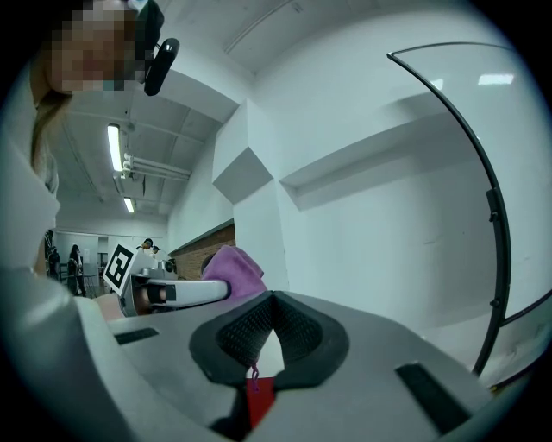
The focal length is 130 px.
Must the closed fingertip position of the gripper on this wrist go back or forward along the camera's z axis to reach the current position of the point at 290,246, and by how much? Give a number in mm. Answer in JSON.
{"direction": "forward", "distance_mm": 485}

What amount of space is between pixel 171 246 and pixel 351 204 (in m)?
4.27

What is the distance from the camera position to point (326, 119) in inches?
19.54

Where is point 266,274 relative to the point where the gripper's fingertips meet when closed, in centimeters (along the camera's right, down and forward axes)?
(-4.6, 19.7, 51.1)

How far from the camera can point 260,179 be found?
668 millimetres

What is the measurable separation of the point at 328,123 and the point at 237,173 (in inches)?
20.78

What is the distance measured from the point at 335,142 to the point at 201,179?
1771mm

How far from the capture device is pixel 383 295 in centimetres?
41.9

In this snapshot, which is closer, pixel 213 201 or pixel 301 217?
pixel 301 217

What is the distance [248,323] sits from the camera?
0.241 feet

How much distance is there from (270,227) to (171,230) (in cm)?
397.1

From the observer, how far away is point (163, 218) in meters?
4.04

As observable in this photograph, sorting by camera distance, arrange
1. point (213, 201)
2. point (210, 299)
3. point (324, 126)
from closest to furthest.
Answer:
point (210, 299) < point (324, 126) < point (213, 201)

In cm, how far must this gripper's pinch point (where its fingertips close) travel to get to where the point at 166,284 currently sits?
12.5

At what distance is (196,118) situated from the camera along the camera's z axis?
1427 millimetres

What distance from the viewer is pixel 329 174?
2.074ft

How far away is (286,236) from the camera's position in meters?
0.59

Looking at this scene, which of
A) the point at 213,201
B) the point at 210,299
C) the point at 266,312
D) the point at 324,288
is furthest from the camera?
the point at 213,201

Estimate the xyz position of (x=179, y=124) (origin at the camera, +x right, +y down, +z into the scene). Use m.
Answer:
(-1.480, -1.507, 1.429)

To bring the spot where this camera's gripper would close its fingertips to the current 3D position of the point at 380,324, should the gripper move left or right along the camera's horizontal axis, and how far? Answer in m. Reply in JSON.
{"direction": "right", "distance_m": 0.062}

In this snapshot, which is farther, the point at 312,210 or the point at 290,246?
the point at 312,210

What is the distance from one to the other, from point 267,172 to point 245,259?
0.54 m

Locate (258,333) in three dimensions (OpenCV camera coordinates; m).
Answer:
(-0.014, 0.084, 0.081)

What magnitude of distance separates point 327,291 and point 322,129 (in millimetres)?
775

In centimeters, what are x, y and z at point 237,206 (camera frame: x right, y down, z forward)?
(-25.9, -11.0, 83.6)

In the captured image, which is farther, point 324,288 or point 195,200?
point 195,200

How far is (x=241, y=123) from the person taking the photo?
64.3 centimetres
